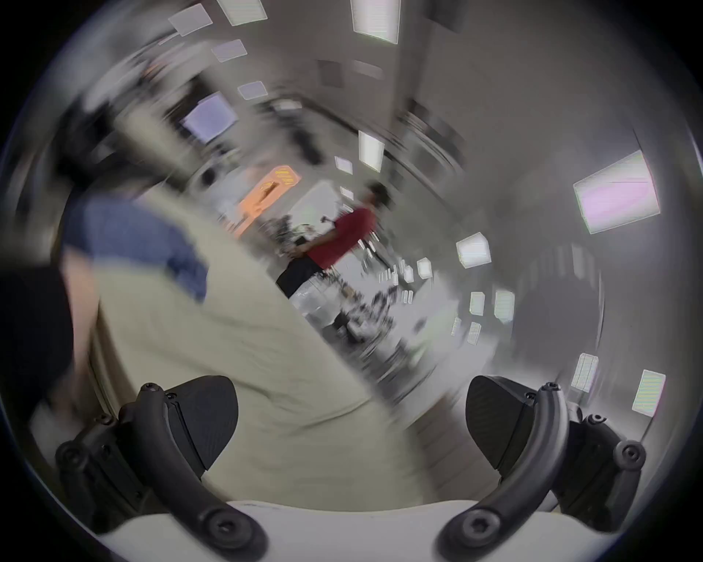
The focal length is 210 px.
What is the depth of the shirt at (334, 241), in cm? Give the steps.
Real size ~ 65.5 cm
Edge pixels: (313, 260), (371, 210)
Apparent size = sqrt((371 - 313)**2 + (260 - 210)**2) = 77 px
Distance = focal length * real size / apparent size = 210 * 65.5 / 77 = 178.6 cm
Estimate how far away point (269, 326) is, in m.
0.79
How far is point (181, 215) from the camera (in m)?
0.63
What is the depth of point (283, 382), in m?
0.59
